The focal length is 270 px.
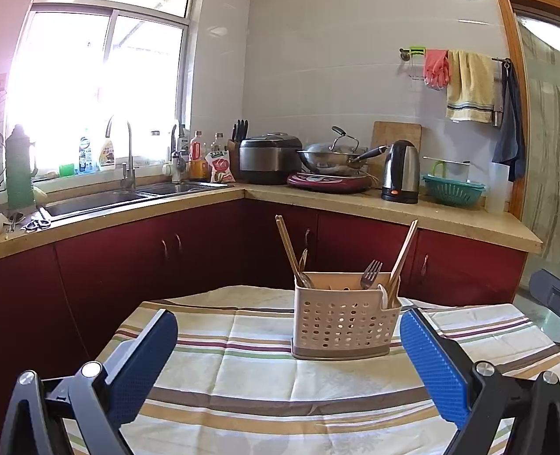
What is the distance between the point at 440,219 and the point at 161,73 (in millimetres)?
1671

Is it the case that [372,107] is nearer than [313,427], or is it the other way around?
[313,427]

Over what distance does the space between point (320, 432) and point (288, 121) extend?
5.429 ft

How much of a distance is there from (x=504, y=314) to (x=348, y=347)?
1.620 ft

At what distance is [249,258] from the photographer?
123.6cm

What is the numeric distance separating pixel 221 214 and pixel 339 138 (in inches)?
22.64

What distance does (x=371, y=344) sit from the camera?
17.03 inches

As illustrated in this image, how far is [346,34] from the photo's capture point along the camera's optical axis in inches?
49.92

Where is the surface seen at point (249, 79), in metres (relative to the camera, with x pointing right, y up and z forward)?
(-0.230, 1.078, 1.753)

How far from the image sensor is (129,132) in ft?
3.52

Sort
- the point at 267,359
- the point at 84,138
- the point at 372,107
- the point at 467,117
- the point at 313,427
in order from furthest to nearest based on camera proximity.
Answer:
the point at 372,107
the point at 84,138
the point at 467,117
the point at 267,359
the point at 313,427

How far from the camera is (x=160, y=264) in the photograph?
2.822ft

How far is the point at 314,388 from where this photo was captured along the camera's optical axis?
371 mm

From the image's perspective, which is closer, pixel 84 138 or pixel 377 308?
pixel 377 308

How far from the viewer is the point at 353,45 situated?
126.3 cm

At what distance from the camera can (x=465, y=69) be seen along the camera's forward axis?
2.840 feet

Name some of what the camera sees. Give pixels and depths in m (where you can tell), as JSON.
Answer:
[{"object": "fork", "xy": [371, 271]}, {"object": "perforated utensil caddy", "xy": [345, 324], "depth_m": 0.416}]

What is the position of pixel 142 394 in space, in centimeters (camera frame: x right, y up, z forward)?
(-5.0, -5.8, 7.3)
